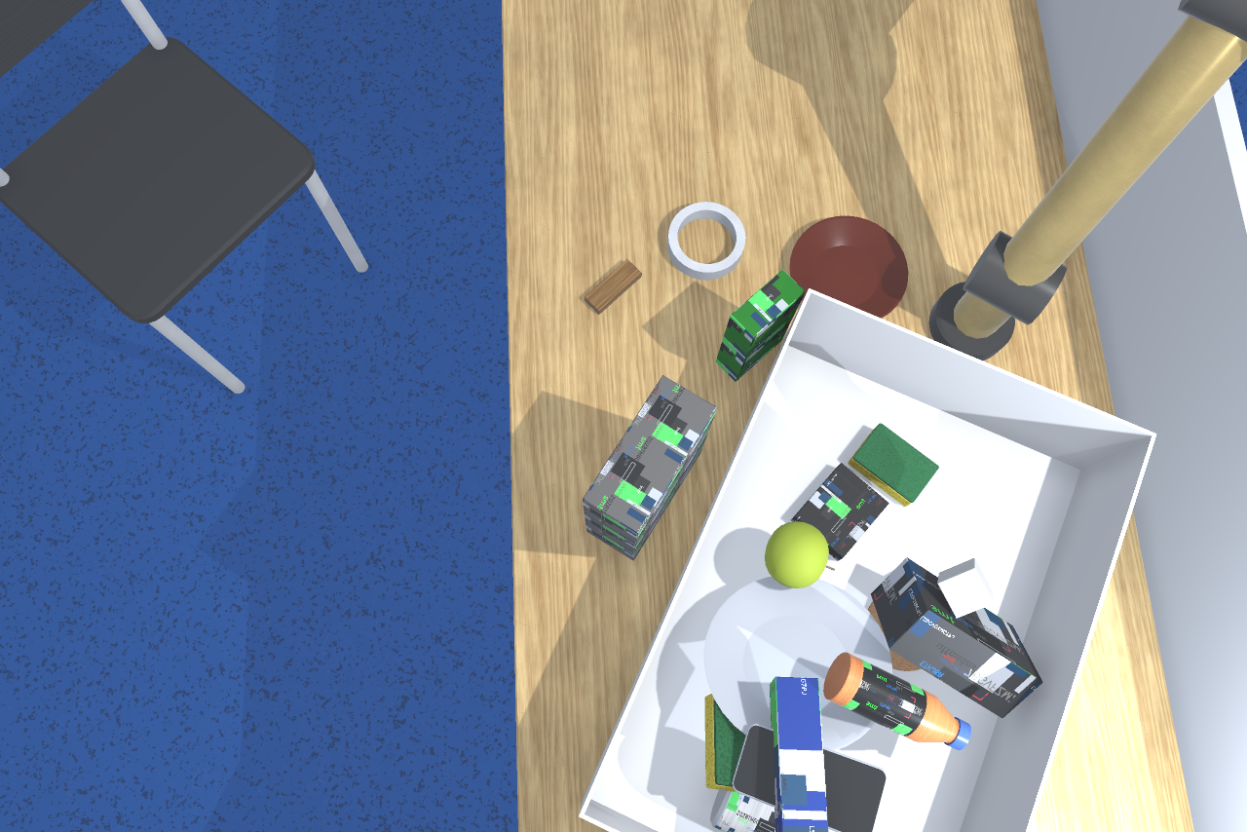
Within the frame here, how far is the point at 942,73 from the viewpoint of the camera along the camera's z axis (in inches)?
54.34

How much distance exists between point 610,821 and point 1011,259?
2.375ft

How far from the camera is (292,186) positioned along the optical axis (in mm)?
1813

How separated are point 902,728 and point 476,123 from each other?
5.925 feet

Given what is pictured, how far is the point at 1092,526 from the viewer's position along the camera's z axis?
3.664 feet

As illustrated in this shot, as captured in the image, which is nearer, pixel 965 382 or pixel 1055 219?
pixel 1055 219

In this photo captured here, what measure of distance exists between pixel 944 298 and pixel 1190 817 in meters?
0.656

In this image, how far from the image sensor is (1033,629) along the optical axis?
1.156 m

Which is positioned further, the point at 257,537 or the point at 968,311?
the point at 257,537

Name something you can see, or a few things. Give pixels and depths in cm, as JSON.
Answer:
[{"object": "bottle", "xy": [892, 702], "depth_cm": 99.8}, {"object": "sponge", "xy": [893, 465], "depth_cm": 119.1}]

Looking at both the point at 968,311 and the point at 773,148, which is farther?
the point at 773,148

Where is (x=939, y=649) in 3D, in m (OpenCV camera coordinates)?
(0.329, 0.242, 1.038)

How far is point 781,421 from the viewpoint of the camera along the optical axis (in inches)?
48.76

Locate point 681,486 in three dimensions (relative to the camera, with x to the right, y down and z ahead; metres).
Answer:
(0.071, 0.086, 1.217)

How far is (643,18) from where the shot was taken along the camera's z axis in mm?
1397

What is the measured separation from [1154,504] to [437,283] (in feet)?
5.105

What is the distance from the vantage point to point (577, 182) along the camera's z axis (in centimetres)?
132.7

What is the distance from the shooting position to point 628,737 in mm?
1135
